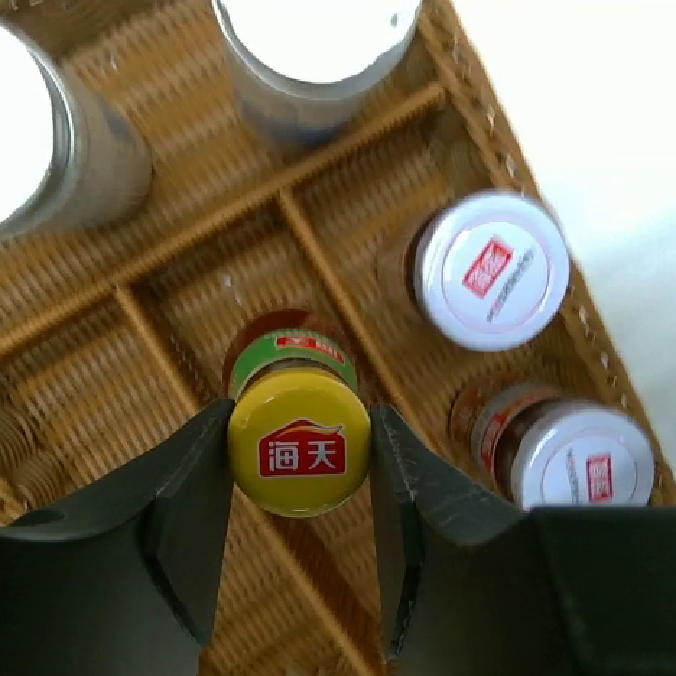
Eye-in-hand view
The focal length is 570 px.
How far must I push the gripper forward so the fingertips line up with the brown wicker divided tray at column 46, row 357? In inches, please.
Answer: 4
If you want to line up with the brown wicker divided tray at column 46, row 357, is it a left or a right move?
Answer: left
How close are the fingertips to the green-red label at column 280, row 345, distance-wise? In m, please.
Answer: 0.02
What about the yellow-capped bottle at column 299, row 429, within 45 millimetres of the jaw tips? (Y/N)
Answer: Y
